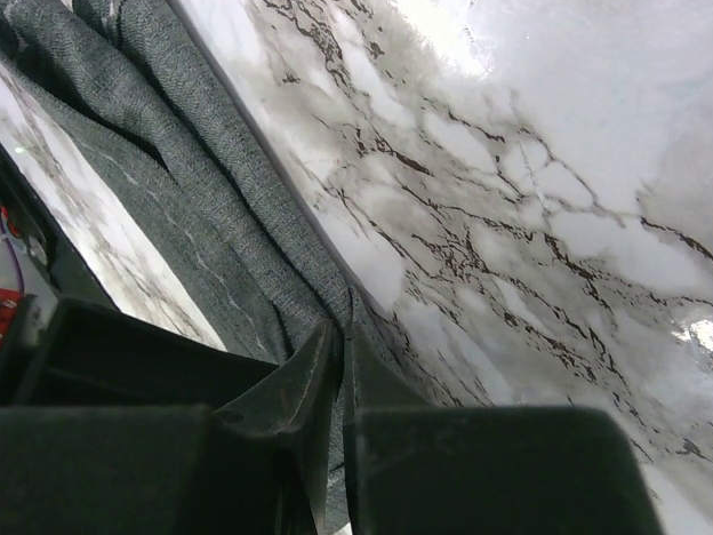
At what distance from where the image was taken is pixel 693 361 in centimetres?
10.5

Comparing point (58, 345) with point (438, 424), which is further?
point (58, 345)

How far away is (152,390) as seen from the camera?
0.14m

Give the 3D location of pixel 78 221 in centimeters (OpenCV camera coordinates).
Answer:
(-21.2, -3.5, 34.1)

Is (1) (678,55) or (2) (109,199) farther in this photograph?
(2) (109,199)

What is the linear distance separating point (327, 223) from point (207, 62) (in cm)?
7.8

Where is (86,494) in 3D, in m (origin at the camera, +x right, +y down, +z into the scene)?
(-0.018, 0.015, 0.030)

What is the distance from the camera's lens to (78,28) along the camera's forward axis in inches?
6.61

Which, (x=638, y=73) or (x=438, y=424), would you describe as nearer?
(x=438, y=424)

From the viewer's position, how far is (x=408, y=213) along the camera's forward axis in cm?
14.0

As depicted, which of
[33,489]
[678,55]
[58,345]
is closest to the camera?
[33,489]

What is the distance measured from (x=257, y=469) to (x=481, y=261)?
98 mm

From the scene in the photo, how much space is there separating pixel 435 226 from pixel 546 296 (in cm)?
3.7

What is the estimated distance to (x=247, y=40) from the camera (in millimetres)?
153

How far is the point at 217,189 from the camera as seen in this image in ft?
0.56

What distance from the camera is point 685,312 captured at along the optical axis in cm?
10.2

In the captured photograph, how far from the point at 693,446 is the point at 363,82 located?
13.2 centimetres

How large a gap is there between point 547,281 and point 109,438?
0.11 m

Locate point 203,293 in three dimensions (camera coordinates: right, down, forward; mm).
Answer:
(-71, 12, 208)

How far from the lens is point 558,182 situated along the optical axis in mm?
108

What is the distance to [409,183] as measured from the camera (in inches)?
5.33

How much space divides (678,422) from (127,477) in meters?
0.13

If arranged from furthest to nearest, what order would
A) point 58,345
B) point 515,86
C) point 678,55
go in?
1. point 58,345
2. point 515,86
3. point 678,55
